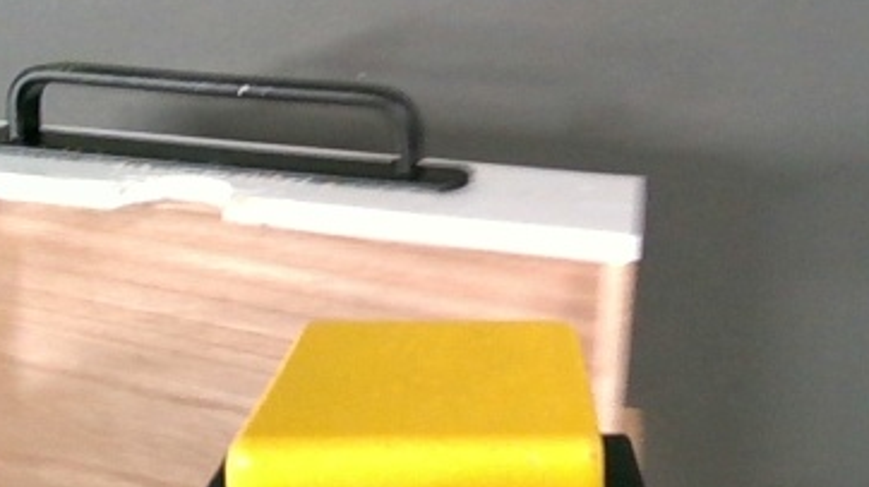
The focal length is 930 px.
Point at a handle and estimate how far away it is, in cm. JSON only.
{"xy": [22, 133], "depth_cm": 35.4}
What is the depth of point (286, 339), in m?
0.396
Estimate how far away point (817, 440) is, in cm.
49.7
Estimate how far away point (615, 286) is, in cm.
31.4
